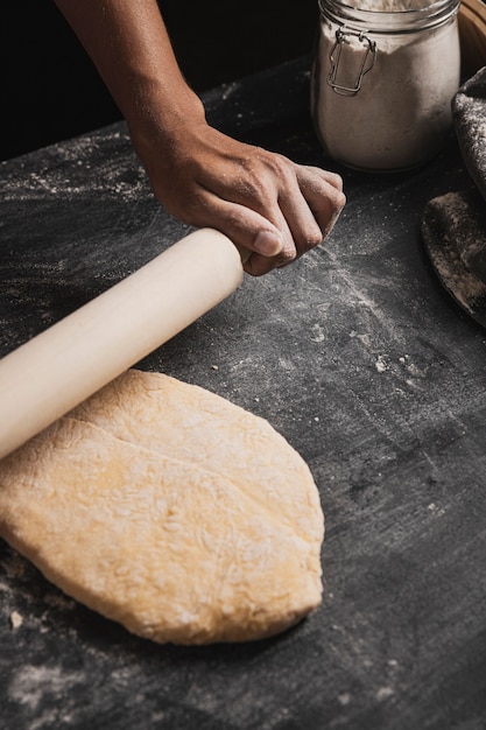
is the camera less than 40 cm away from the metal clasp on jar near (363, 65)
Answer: Nope.
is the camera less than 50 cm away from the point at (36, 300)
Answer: Nope.
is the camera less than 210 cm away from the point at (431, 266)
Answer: Yep.
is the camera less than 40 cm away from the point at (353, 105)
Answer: Nope.
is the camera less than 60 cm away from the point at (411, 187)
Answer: Nope.
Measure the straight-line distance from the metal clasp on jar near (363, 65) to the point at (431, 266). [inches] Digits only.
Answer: 5.8
